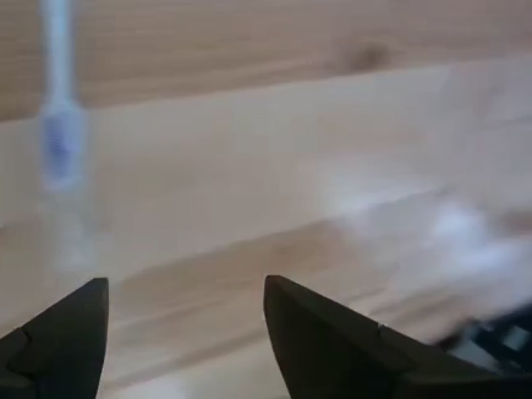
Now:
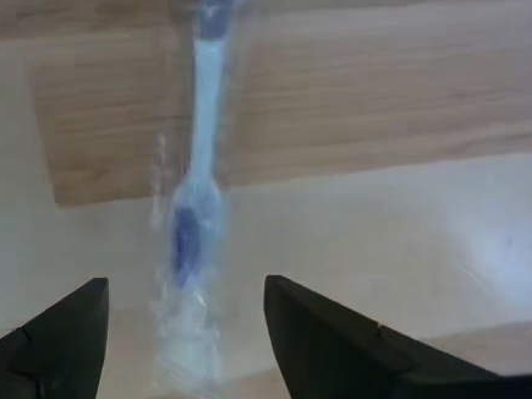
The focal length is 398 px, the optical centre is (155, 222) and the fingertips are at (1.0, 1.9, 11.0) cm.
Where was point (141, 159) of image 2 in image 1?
[13, 85]
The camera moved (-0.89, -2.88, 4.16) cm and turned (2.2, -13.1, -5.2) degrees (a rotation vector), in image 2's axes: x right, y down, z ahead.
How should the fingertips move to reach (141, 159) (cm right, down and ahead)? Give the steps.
Same point in image 1: (13, 85)
Lens distortion: small
With the camera's turn undone = (13, 85) rotated by (-2.2, 13.1, 5.2) degrees = (122, 101)
Disparity in y = 101 - 159 = -58 px
Pixels from centre = 101 - 222 = -121 px
Depth = (focal length * move down - pixels from centre * move ahead) / disparity = (398 * (-2.88) - (-121) * 4.16) / (-58) = (-1146.24 - (-503.36)) / (-58) = -642.88 / (-58) = 11.1 cm
Right of the camera = (x - centre x) * depth / focal length = (141 - 155) * 11.1 / 398 = -0.4 cm
Down from the camera = (y - centre y) * depth / focal length = (159 - 222) * 11.1 / 398 = -1.8 cm
Offset = (right, down, depth) - fingertips = (-0.4, -1.8, 11.1) - (1.0, 1.9, 11.0) = (-1.4, -3.7, 0.1) cm
Would closing now pinch that exact spot? no
